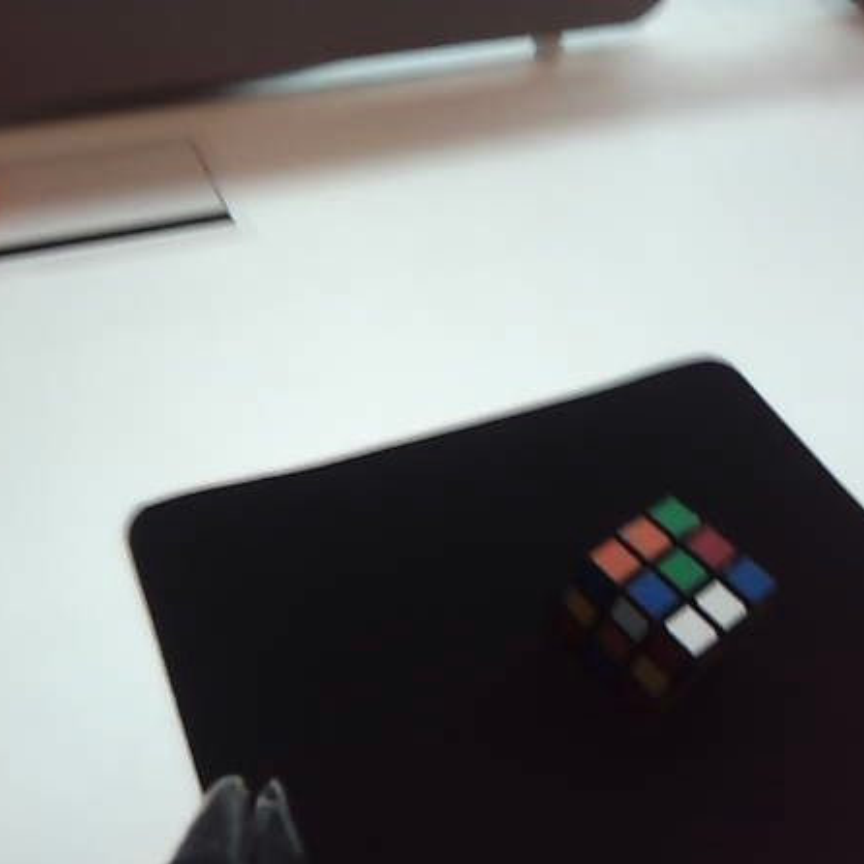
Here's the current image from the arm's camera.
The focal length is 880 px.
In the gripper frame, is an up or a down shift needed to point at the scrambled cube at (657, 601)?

Shift down.

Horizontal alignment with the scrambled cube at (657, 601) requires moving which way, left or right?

Easy: right.

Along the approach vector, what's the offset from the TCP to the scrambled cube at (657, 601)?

Roughly 0.216 metres.

